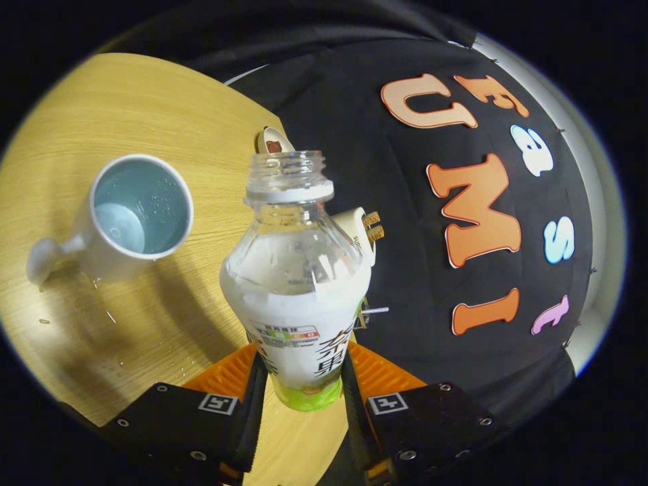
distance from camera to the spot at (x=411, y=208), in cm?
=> approx. 61.5 centimeters
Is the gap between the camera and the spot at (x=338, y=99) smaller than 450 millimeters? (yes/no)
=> no
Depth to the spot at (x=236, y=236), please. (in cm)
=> approx. 35.3 centimeters
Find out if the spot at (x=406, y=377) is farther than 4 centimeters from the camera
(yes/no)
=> yes
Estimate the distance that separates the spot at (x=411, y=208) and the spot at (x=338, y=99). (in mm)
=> approx. 504 millimeters
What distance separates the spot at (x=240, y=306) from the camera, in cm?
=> approx. 7.2 centimeters
